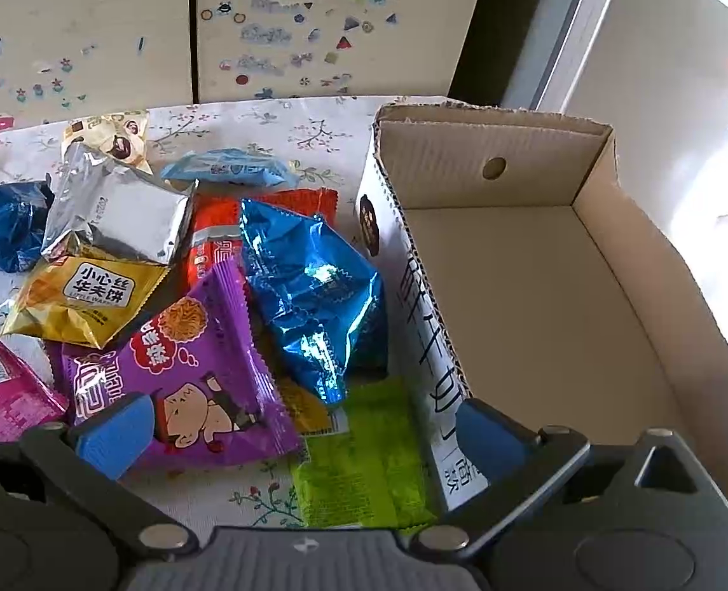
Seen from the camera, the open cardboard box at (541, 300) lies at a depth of 30 centimeters.
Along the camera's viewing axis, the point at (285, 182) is 29 centimeters out.
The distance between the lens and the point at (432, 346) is 21 centimeters.
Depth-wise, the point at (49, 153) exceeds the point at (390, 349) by 6 centimeters.
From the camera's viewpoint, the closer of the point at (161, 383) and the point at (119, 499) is the point at (119, 499).
